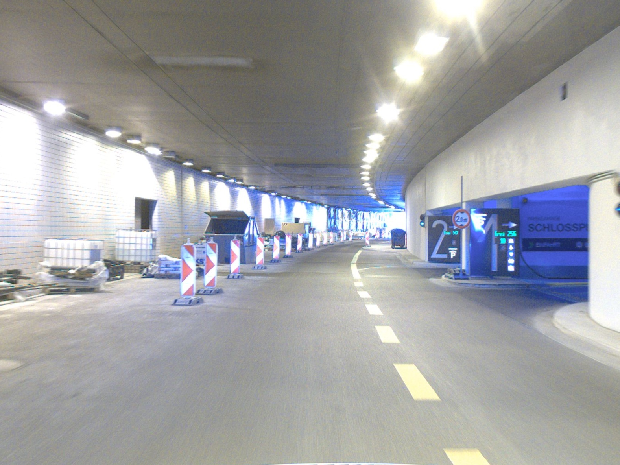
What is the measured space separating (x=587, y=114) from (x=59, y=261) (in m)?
12.4

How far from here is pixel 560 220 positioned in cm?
1945

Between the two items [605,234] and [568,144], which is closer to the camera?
[605,234]

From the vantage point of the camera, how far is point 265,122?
18301mm

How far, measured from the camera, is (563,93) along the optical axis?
11.6 meters

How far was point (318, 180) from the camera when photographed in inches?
1578

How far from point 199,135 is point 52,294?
809 centimetres

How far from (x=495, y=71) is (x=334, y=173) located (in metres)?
22.7

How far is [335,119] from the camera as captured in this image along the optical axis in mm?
17493

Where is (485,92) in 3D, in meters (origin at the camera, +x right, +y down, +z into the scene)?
(3.84, -2.91, 13.80)

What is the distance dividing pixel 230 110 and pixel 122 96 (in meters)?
2.66

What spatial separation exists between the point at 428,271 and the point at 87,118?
44.5 feet

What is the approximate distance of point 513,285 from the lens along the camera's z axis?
60.1 ft

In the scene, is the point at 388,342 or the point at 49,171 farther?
the point at 49,171

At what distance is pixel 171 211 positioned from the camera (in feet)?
94.9

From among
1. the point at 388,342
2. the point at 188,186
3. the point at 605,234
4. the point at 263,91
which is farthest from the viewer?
the point at 188,186

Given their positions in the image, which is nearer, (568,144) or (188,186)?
(568,144)

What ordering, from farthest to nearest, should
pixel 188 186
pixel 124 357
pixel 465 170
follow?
pixel 188 186, pixel 465 170, pixel 124 357

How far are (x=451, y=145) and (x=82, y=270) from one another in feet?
44.1

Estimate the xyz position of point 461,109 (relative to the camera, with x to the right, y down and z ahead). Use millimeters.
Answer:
(3771, -2920, 15721)

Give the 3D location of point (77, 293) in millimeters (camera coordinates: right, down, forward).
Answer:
(-5352, 1344, 14696)

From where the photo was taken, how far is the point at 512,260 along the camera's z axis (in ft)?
63.7

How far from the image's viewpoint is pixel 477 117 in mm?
16831
